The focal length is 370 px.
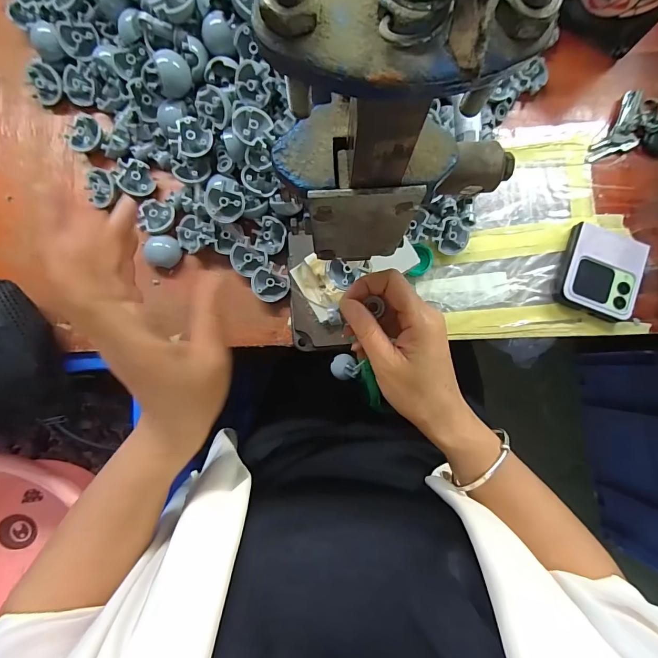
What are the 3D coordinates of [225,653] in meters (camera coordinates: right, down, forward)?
(-0.051, 0.160, 0.189)

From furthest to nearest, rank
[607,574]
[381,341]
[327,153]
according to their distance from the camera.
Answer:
1. [607,574]
2. [381,341]
3. [327,153]

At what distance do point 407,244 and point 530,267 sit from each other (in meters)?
0.154

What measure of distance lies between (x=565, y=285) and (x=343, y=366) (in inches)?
9.69

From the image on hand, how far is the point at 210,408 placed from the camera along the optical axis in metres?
0.255

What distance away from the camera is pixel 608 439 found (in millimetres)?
1000

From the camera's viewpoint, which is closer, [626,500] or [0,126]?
[0,126]

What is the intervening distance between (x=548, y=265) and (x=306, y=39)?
0.386 m

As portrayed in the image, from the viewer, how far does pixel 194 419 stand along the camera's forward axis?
0.252m

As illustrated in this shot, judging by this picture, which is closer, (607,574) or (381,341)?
(381,341)

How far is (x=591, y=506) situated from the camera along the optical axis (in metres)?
1.071

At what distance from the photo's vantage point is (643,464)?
90.3 cm

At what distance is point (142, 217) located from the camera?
38.0cm

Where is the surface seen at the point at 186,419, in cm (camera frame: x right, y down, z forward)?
(-9.2, 5.9, 24.9)

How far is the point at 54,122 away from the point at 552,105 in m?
0.567

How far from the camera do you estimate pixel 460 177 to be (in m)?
0.201

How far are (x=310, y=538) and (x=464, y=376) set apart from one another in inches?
13.36

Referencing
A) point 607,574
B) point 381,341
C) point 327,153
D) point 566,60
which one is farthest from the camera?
point 566,60

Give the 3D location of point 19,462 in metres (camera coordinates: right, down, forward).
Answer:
(-0.355, 0.153, 0.447)

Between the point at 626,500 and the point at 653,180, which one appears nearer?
the point at 653,180

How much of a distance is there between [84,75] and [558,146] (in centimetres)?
51.7

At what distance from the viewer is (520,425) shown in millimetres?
1107

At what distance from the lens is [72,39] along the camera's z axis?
0.387 meters
